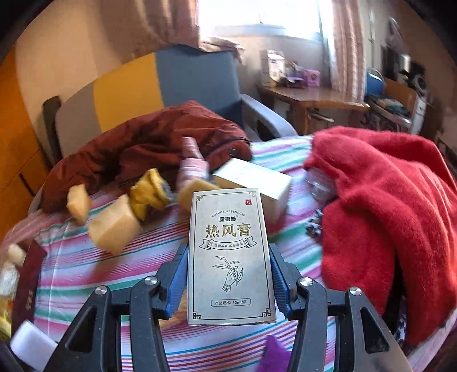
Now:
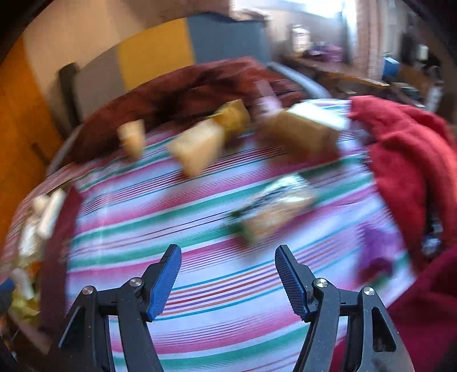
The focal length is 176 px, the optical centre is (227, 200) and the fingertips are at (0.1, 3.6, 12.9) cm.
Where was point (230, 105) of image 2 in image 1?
[146, 176]
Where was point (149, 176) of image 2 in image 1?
[86, 246]
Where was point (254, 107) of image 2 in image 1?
[179, 172]
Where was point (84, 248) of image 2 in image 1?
[42, 301]
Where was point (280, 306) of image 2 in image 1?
out of view
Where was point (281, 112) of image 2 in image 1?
[196, 180]
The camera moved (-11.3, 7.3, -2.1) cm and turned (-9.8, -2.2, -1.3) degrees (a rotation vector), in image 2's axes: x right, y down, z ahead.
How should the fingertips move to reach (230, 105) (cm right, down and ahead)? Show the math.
In image 1: (146, 176)
Lens distortion: too large to triangulate
Estimated depth ≈ 25.4 cm
Right of the camera ≈ 0.5 cm
Down from the camera ≈ -15.3 cm
Offset = (right, down, depth) − fingertips = (0.5, -15.3, 25.4) − (0.1, 3.6, 12.9) = (0.4, -18.9, 12.5) cm
If I closed now, would that point be between the fingertips? no
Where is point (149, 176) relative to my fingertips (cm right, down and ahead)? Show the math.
In image 1: (86, 246)
Lens distortion: too large to triangulate
Estimated depth ≈ 26.8 cm
Right of the camera ≈ -12.9 cm
Down from the camera ≈ -3.9 cm
Offset = (right, down, depth) − fingertips = (-12.9, -3.9, 26.8) − (0.1, 3.6, 12.9) = (-13.0, -7.5, 13.9) cm
If I closed now, would that point be between the fingertips? no
